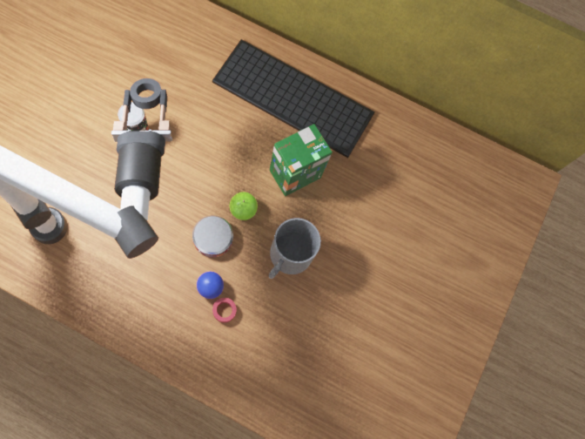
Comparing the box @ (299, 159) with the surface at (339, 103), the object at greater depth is the surface at (339, 103).
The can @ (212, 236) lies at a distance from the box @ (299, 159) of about 0.8 feet.
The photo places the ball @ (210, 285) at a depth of 3.9 feet.
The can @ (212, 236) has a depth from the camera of 4.0 feet.
